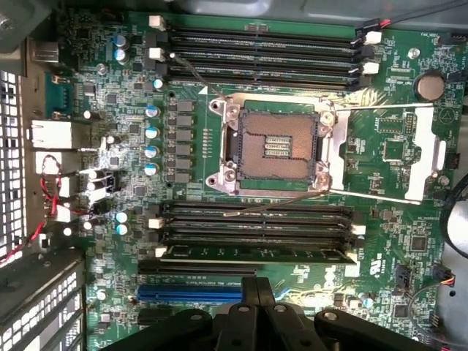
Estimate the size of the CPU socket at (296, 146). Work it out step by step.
Physical span ≈ 8.5 cm
Edge pixels: (222, 143), (339, 149)
Span in the image = sqrt((339 - 222)^2 + (149 - 143)^2) = 117 px
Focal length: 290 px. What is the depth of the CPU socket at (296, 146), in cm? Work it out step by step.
Depth = focal length * physical span / span in the image = 290 * 8.5 / 117 = 21.1 cm
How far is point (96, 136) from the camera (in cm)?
21.1
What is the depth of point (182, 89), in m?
0.210
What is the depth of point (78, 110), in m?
0.208
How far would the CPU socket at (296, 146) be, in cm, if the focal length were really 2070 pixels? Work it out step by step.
Depth = focal length * physical span / span in the image = 2070 * 8.5 / 117 = 150.4 cm
